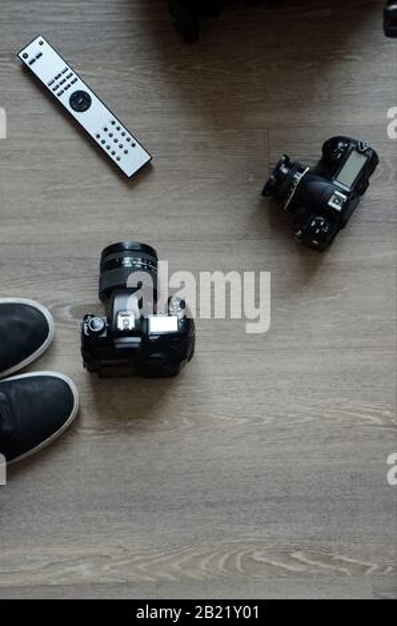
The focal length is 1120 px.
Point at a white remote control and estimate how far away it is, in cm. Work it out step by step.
Pixel: (84, 105)
Opposite edges: (28, 44), (140, 168)
Size in the image = √((140 − 28)² + (168 − 44)²) = 167 px
Actual size ≈ 21.6 cm
Depth = focal length × actual size ÷ size in the image = 1120 × 21.6 ÷ 167 = 144.9 cm
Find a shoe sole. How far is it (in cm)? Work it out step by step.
Pixel: (63, 426)
Opposite edges: (31, 456), (57, 373)
Size in the image = √((57 − 31)² + (456 − 373)²) = 87 px
Actual size ≈ 11.1 cm
Depth = focal length × actual size ÷ size in the image = 1120 × 11.1 ÷ 87 = 142.9 cm
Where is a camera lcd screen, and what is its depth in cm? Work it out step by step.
Pixel: (352, 168)
Opposite edges: (343, 184), (360, 153)
Size in the image = √((360 − 343)² + (184 − 153)²) = 35 px
Actual size ≈ 4.4 cm
Depth = focal length × actual size ÷ size in the image = 1120 × 4.4 ÷ 35 = 140.8 cm
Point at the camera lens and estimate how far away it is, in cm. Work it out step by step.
Pixel: (127, 267)
Opposite edges: (100, 277), (156, 256)
Size in the image = √((156 − 100)² + (277 − 256)²) = 60 px
Actual size ≈ 7.4 cm
Depth = focal length × actual size ÷ size in the image = 1120 × 7.4 ÷ 60 = 138.1 cm
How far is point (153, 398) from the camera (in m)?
1.43
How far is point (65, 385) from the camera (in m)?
1.42
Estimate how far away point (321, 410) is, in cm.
143.3
